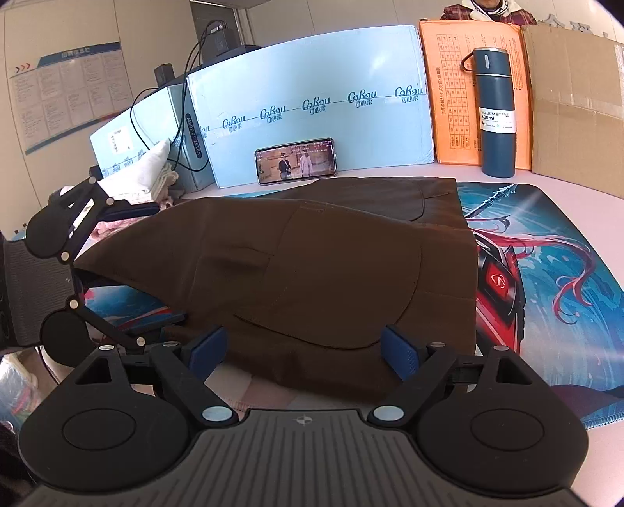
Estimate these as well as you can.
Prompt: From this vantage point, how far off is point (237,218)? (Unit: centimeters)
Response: Approximately 25.8 cm.

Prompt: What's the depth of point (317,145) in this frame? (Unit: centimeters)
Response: Approximately 51.4 cm.

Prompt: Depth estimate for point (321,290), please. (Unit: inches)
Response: Approximately 8.3 in.

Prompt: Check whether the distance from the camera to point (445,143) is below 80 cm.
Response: Yes.

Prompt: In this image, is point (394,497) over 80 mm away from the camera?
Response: No.

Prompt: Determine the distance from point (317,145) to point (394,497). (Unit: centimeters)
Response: Approximately 54.3 cm.

